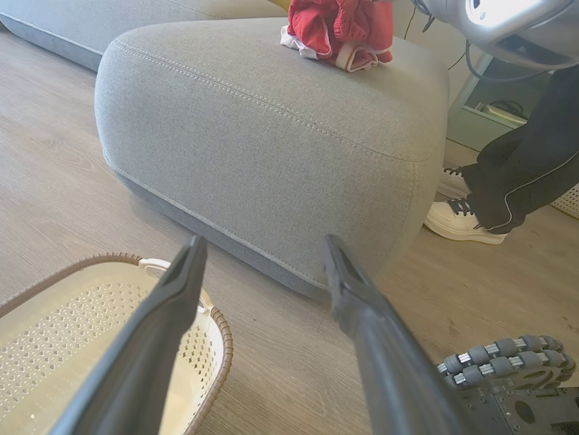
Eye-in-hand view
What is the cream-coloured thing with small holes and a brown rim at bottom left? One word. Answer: Basket
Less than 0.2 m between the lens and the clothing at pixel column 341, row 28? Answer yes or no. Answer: no
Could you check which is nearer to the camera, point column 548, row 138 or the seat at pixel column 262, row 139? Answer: the seat at pixel column 262, row 139
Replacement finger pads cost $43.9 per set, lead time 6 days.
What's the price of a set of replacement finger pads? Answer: A set of replacement finger pads costs $43.9.
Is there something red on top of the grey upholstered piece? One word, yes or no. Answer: Yes
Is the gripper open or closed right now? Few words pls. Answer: It's open.
